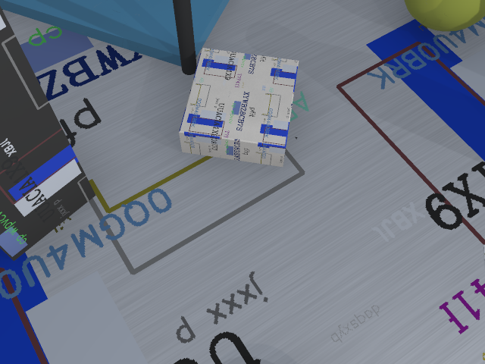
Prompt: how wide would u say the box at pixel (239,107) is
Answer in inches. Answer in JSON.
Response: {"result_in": 3.0}

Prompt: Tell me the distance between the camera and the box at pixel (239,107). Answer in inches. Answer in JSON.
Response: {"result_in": 15.2}

